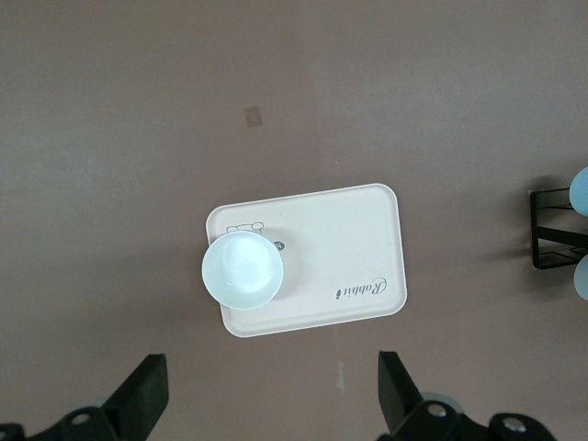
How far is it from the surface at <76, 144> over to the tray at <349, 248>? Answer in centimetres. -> 45.8 centimetres
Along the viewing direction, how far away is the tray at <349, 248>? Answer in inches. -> 22.9 inches
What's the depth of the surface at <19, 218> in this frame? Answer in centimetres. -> 55.8 centimetres
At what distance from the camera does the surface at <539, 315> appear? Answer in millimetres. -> 612 millimetres
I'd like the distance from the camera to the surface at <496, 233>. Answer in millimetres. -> 590 millimetres
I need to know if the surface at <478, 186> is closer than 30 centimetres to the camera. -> No
